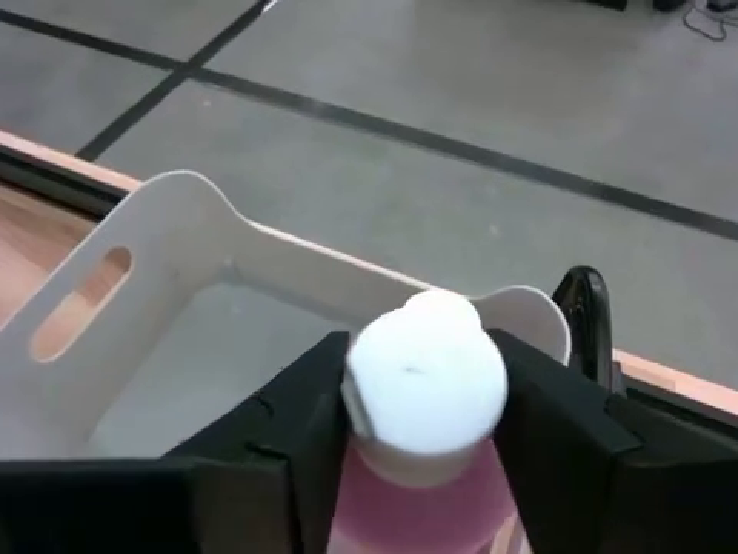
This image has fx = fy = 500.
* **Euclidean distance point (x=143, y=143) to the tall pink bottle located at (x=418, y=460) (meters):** 1.75
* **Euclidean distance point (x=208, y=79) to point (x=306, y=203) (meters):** 0.73
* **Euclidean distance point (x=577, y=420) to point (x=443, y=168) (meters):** 1.54
